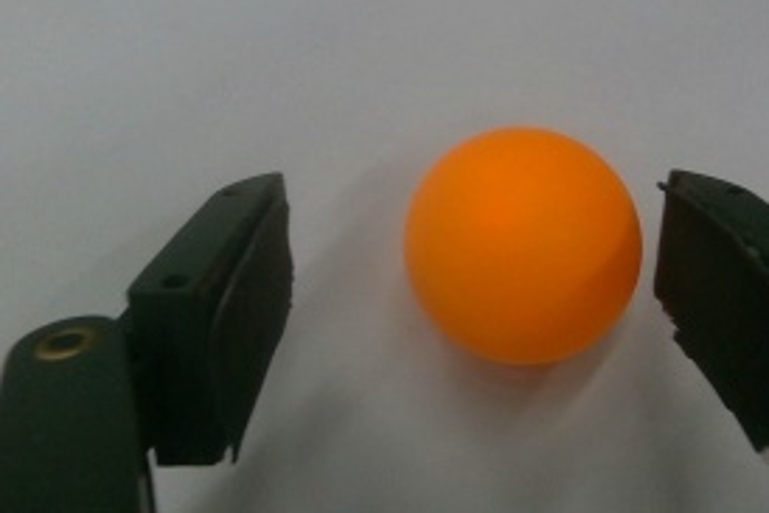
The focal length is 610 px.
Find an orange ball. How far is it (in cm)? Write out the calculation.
Location: (526, 239)
Endpoints: (405, 246), (641, 246)
Size in the image = 641 - 405 = 236 px
Physical size ≈ 3.7 cm
Depth = focal length · physical size / size in the image = 610 · 3.7 / 236 = 9.6 cm
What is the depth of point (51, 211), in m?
0.121
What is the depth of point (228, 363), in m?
0.070
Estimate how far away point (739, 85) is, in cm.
16.0
